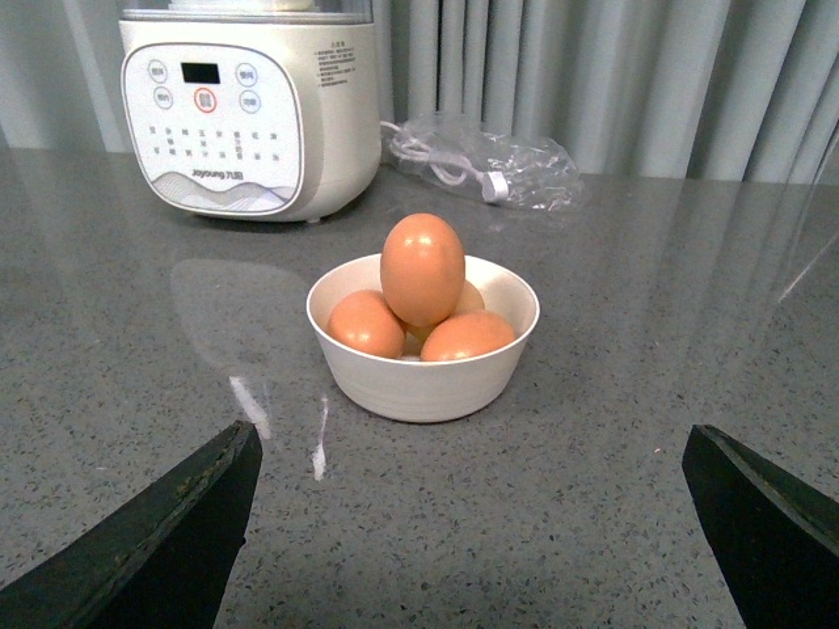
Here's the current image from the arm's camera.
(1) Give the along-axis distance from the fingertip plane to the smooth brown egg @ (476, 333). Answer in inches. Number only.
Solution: 5.4
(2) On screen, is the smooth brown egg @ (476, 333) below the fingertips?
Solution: no
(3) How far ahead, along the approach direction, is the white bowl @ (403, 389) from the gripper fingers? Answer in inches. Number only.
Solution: 4.4
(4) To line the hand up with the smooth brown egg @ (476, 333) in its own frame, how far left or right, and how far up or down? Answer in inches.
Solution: right: 0.7 and down: 2.4
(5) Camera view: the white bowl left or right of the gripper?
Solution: left
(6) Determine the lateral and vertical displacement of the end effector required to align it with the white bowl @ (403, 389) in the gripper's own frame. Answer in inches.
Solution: left: 0.6 and down: 2.9
